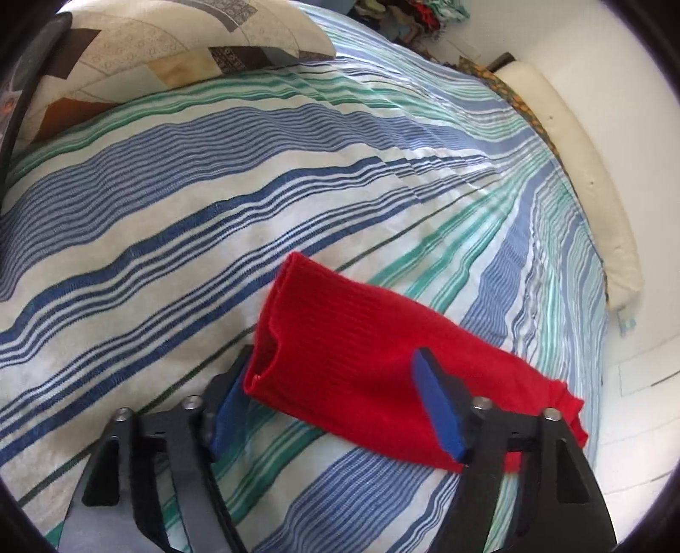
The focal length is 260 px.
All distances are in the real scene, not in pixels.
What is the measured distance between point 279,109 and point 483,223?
0.236m

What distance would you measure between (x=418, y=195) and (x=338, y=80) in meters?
0.156

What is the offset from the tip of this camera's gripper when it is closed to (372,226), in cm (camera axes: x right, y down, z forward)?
(2.0, -6.6, 1.3)

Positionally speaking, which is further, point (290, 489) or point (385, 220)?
point (385, 220)

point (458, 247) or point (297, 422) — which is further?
point (458, 247)

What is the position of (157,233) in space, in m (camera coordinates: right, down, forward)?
(-0.074, -0.020, 0.088)

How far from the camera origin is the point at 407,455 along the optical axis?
3.96 inches

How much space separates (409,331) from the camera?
123 mm

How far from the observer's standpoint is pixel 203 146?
0.366ft

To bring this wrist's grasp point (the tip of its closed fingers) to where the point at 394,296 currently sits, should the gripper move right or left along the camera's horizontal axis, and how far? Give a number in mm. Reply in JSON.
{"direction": "right", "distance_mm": 28}

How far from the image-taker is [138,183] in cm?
8.8

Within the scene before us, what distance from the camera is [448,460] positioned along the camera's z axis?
0.110 meters

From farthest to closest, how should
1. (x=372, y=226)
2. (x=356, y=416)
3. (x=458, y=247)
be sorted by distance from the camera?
(x=458, y=247) → (x=372, y=226) → (x=356, y=416)

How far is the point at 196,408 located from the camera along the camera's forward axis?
0.212 ft

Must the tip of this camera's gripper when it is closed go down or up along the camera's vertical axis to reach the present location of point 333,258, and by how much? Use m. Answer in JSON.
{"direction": "up", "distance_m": 0.046}

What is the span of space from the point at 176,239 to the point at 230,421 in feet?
0.237

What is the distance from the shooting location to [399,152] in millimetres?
211

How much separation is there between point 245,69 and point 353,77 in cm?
14.3

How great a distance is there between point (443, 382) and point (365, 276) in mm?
64

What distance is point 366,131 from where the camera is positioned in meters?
0.195

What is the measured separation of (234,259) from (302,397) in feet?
0.197

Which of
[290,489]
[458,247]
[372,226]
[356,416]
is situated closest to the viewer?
[290,489]

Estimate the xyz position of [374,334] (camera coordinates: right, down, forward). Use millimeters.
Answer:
(16, 23, 113)

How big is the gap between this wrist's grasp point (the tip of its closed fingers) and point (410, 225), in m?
0.092

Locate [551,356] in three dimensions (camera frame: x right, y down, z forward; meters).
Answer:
(0.310, 0.107, 0.272)

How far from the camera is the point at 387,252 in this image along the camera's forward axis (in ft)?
0.470

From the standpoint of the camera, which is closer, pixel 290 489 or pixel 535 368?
pixel 290 489
